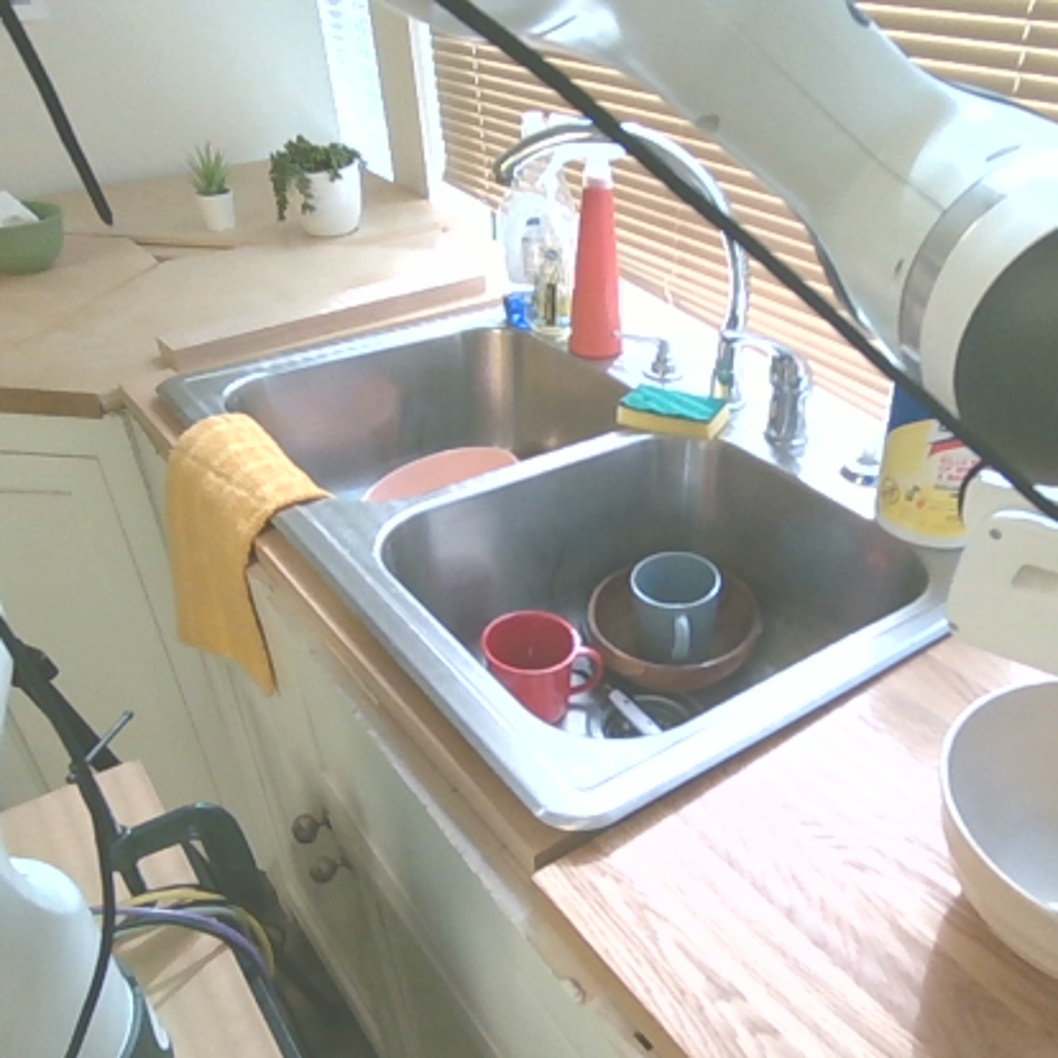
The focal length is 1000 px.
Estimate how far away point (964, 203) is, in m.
0.302
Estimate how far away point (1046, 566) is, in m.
0.418
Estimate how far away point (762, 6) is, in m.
0.315
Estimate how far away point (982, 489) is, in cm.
43.2
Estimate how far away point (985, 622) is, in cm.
44.8
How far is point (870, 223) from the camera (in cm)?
35.4
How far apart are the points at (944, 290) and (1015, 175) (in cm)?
3.9
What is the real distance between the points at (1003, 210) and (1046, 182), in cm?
1.3
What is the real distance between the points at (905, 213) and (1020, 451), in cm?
9.5
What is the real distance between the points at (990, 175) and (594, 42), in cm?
12.4
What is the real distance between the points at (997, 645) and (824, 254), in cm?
18.9
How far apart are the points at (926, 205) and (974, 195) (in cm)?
2.4
